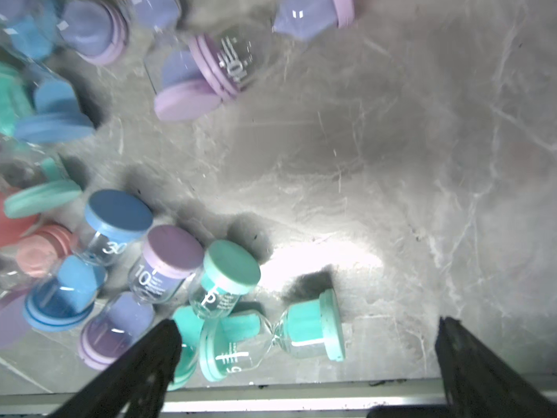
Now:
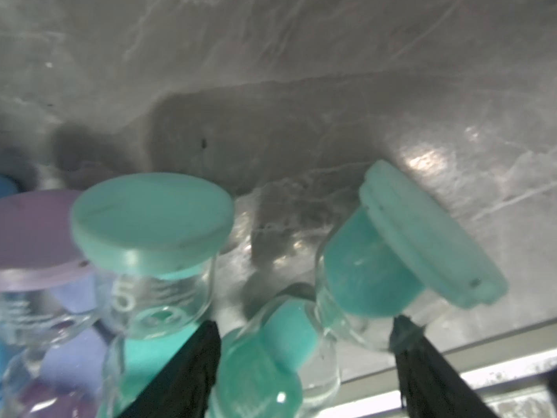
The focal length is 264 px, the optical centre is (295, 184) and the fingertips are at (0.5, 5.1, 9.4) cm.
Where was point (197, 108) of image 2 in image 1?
[260, 222]
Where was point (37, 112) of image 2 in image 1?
[184, 188]
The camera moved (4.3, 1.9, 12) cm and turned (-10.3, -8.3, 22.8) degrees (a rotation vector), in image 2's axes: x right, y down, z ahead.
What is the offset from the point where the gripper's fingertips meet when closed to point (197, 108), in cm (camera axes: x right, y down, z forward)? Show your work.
Same point in image 1: (260, 222)
Lens distortion: small
Without the rotation = (260, 222) rotated by (10.3, 8.3, -22.8) degrees = (306, 178)
Parallax in x = 306 - 197 = 109 px
Pixels from centre = 306 - 295 = 11 px
Depth = (focal length × move right - pixels from centre × move ahead) / parallax = (264 × 4.3 - 11 × 12) / 109 = (1135.2 - 132) / 109 = 1003.2 / 109 = 9.2 cm
Right of the camera ≈ -3.4 cm
Down from the camera ≈ -2.5 cm
Offset = (right, down, depth) - fingertips = (-3.4, -2.5, 9.2) - (0.5, 5.1, 9.4) = (-3.9, -7.6, -0.2) cm
Between the fingers? no
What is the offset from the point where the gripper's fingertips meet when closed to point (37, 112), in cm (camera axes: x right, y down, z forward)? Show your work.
Same point in image 1: (184, 188)
Lens distortion: small
Without the rotation = (184, 188) rotated by (10.3, 8.3, -22.8) degrees = (226, 176)
Parallax in x = 226 - 37 = 189 px
Pixels from centre = 226 - 295 = -69 px
Depth = (focal length × move right - pixels from centre × move ahead) / parallax = (264 × 4.3 - (-69) × 12) / 189 = (1135.2 - (-828)) / 189 = 1963.2 / 189 = 10.4 cm
Right of the camera ≈ -10.2 cm
Down from the camera ≈ -2.6 cm
Offset = (right, down, depth) - fingertips = (-10.2, -2.6, 10.4) - (0.5, 5.1, 9.4) = (-10.7, -7.7, 1.0) cm
Between the fingers? no
